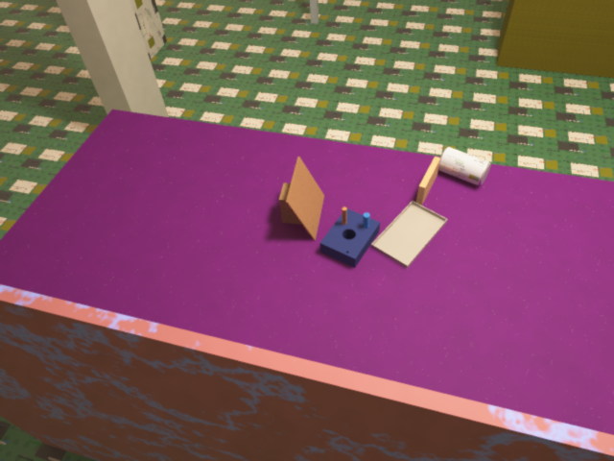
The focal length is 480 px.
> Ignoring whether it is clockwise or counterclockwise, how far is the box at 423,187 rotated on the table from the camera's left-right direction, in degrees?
62
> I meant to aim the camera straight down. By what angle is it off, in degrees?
40
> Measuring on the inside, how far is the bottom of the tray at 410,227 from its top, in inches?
0.4
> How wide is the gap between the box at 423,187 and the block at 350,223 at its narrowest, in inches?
5.3
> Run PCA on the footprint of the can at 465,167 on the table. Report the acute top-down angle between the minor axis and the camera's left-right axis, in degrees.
52
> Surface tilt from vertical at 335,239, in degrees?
90
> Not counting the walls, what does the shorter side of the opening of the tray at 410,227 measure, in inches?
3.9
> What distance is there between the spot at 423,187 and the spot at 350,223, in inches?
8.1
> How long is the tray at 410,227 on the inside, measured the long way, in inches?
7.0
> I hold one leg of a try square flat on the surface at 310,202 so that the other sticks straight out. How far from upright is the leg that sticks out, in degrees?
66
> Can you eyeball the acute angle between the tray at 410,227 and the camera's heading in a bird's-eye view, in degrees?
44
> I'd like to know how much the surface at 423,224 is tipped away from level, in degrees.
0
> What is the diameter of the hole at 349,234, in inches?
1.3
